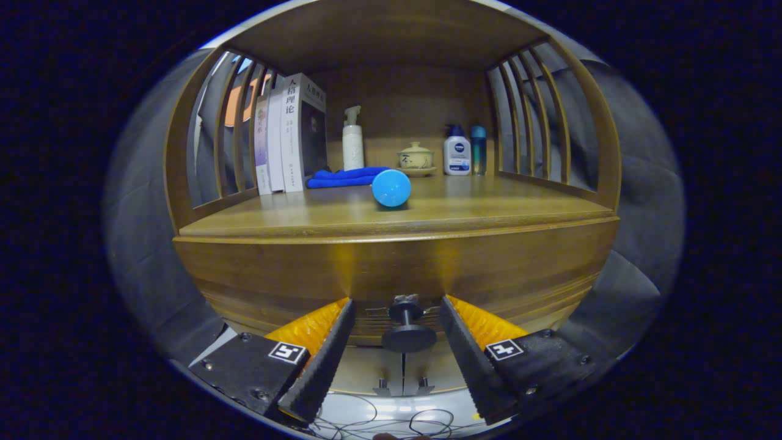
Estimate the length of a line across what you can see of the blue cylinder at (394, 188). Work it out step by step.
True span ≈ 3.1 cm
Opposite edges: (371, 188), (410, 188)
Span in pixels = 410 - 371 = 39 px
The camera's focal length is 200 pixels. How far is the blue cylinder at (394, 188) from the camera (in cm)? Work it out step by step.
Distance from the camera = focal length * true span / span in pixels = 200 * 3.1 / 39 = 15.9 cm
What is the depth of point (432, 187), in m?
0.252
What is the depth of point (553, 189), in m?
0.241
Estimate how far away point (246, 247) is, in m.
0.118
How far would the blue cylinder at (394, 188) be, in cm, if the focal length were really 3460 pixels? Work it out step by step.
Distance from the camera = focal length * true span / span in pixels = 3460 * 3.1 / 39 = 275.0 cm
